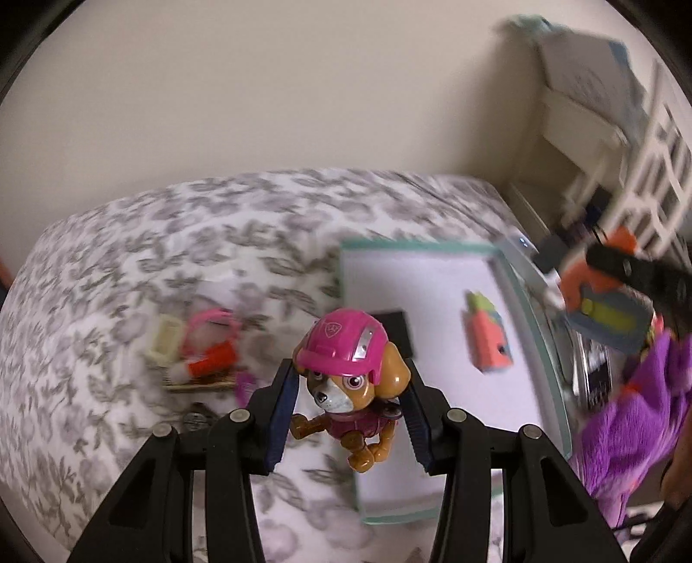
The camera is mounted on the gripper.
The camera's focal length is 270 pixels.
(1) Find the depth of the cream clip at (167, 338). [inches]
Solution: 9.0 inches
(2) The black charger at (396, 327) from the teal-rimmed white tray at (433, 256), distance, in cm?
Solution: 13.9 centimetres
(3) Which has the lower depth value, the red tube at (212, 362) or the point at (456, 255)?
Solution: the red tube at (212, 362)
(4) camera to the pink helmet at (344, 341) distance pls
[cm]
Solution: 8.8 centimetres
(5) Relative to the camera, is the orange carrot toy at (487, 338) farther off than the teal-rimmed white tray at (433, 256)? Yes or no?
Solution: no
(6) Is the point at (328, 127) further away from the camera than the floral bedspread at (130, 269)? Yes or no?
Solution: yes
